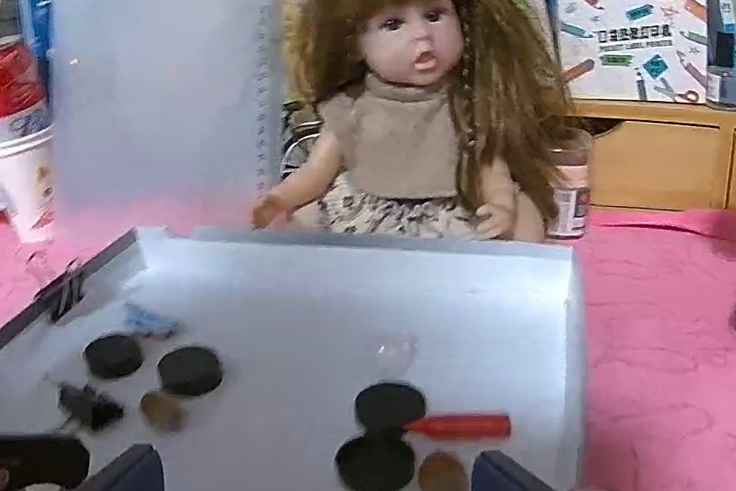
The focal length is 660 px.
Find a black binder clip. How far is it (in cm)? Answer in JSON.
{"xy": [87, 407], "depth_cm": 30.7}
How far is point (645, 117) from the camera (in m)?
0.438
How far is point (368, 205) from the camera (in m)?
0.472
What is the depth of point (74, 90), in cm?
52.5
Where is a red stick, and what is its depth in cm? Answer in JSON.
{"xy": [459, 423], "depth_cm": 28.2}
